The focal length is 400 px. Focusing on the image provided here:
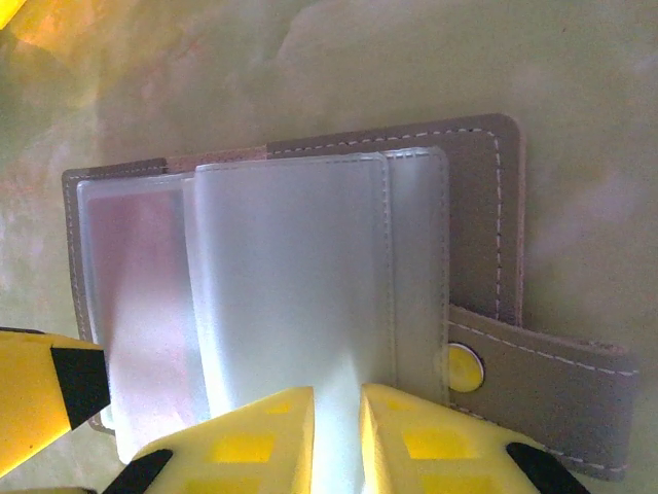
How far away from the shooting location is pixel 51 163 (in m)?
0.17

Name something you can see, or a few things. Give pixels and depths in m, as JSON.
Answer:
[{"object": "pink card", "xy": [135, 279], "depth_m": 0.134}]

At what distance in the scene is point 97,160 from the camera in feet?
0.49

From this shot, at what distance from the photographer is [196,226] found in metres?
0.11

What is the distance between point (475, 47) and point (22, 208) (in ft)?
0.69

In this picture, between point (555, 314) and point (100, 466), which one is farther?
point (100, 466)

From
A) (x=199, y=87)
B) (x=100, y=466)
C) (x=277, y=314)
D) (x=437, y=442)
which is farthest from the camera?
(x=100, y=466)

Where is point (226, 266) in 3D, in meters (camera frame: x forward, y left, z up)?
(0.102, 0.027, -0.005)

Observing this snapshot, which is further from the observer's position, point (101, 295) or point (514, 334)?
point (101, 295)

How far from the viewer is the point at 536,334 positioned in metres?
0.07

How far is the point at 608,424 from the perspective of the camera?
0.07 meters

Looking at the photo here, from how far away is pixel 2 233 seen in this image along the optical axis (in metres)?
0.21

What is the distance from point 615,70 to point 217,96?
9.4cm

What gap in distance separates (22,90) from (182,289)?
13.8 cm

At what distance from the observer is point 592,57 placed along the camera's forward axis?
6.7 centimetres

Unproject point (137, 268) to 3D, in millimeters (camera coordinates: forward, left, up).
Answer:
(132, 65, -7)

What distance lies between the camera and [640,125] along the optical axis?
6.5 cm

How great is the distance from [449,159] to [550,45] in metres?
0.03
